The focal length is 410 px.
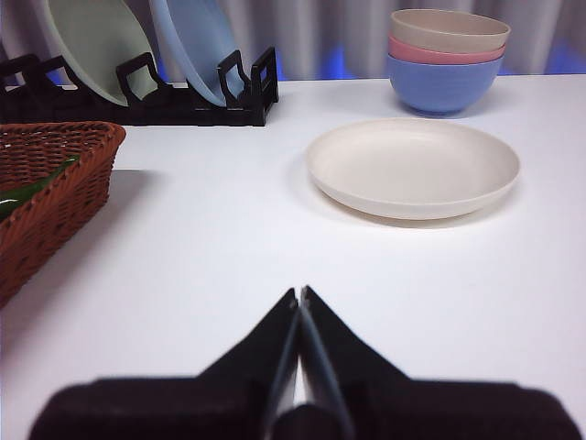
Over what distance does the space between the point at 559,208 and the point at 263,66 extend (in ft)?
1.299

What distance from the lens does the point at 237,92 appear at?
613 mm

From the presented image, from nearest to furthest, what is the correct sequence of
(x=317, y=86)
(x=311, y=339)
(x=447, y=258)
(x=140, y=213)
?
(x=311, y=339) → (x=447, y=258) → (x=140, y=213) → (x=317, y=86)

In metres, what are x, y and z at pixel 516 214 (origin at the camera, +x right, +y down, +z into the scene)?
(0.189, -0.003, 0.363)

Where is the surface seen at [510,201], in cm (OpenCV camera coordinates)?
(19.4, -1.6, 38.2)

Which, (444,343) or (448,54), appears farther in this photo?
(448,54)

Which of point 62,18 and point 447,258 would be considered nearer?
point 447,258

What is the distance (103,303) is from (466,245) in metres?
0.277

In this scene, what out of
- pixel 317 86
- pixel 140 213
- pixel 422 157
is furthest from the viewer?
pixel 317 86

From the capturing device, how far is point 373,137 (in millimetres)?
483

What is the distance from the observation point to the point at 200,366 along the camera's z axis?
24.5cm

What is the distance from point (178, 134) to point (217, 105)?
0.219 feet

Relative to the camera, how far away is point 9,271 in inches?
11.14

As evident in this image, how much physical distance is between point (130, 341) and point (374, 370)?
22.4 centimetres

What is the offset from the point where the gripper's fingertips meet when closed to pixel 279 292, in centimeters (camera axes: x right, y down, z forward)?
(-1.5, 2.7, 16.0)

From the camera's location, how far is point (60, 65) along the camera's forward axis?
629 mm

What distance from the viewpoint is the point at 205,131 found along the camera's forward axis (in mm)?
566

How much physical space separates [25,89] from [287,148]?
1.397 feet

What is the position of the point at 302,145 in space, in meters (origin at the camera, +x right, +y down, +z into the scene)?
(0.003, -0.091, 0.511)

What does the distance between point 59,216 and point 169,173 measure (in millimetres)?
152

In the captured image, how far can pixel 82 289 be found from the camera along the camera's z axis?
0.306 metres

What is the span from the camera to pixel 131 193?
1.397 ft

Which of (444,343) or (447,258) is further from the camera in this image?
(447,258)

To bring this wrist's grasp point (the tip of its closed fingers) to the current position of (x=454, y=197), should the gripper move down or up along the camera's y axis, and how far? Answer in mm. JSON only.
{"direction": "up", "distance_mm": 46}

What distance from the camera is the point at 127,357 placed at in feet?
0.829

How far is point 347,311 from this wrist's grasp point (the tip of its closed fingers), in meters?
0.151

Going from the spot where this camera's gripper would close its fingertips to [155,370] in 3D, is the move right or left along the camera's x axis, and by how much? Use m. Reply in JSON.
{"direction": "left", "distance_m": 0.085}
